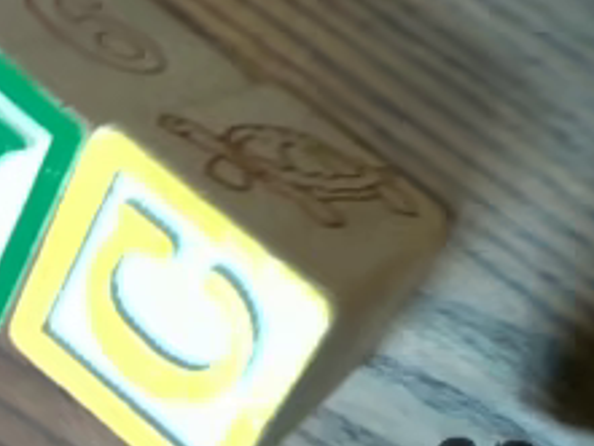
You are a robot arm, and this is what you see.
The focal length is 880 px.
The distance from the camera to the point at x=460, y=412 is 11.2 cm.
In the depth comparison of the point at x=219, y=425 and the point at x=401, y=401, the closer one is the point at x=219, y=425.
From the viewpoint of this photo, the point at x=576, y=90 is 9.3 cm away.
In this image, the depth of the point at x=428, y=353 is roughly 11.2 cm.
